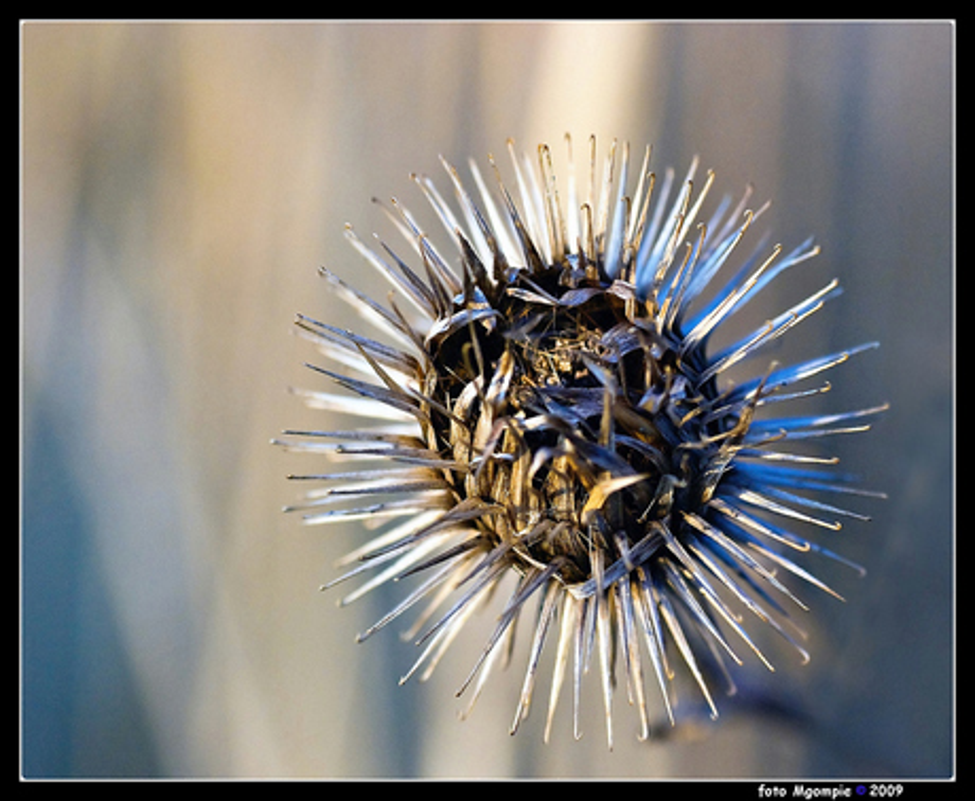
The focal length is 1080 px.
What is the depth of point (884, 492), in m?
0.075
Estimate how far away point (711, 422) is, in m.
0.054
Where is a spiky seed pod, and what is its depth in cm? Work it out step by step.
Pixel: (579, 429)
Endpoints: (427, 179), (715, 713)
Apparent span = sqrt((715 - 427)**2 + (713 - 179)**2) = 607 px
Actual span ~ 3.0 cm
Depth = focal length * actual span / apparent span = 1080 * 3.0 / 607 = 5.3 cm
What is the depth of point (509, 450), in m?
0.051
